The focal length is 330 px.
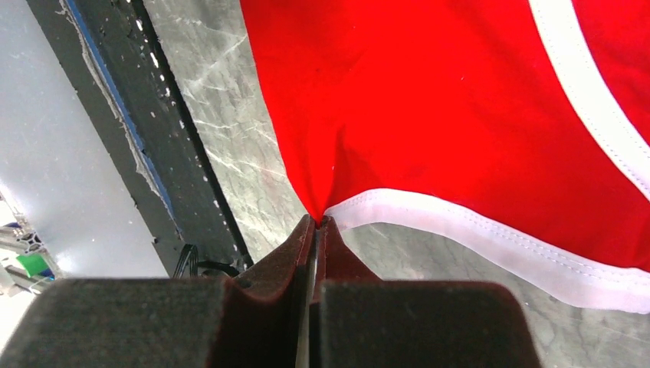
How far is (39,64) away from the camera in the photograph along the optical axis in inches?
11.21

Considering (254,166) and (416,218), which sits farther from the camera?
(254,166)

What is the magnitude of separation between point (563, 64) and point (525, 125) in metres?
0.023

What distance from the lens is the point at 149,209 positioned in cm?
29.5

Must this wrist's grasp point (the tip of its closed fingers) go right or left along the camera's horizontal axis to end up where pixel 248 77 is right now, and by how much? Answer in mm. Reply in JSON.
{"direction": "left", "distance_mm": 39}

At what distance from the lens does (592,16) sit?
0.098 m

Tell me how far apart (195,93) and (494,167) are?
176mm

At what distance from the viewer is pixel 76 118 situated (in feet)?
0.958

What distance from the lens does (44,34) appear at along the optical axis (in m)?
0.257

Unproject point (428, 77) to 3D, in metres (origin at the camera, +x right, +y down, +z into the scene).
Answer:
(0.038, -0.041, 0.130)

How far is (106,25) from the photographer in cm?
22.2

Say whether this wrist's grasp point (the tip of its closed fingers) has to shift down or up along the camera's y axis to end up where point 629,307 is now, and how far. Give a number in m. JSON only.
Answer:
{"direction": "down", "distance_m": 0.030}

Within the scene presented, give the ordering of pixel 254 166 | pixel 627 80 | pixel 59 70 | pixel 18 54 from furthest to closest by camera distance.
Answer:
pixel 18 54
pixel 59 70
pixel 254 166
pixel 627 80

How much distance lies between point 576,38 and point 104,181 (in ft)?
1.214

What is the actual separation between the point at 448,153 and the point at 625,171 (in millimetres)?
59

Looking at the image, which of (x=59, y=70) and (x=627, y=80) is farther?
(x=59, y=70)

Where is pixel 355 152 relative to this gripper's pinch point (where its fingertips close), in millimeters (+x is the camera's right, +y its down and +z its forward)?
(17, -33, 12)

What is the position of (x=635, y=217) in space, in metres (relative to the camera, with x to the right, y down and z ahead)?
(0.108, 0.012, 0.117)

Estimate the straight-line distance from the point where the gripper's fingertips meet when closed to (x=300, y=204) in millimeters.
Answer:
56

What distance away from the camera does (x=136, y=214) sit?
1.027 ft

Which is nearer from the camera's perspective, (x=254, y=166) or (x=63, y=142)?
(x=254, y=166)

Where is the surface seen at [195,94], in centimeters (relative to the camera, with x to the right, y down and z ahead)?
(-8.6, -5.5, 20.9)

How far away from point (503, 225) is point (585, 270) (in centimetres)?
3.5

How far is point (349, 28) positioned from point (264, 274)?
0.106 metres

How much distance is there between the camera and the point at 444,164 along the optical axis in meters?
0.143

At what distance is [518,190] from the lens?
13.3 cm

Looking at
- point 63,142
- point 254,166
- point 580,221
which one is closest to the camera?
point 580,221
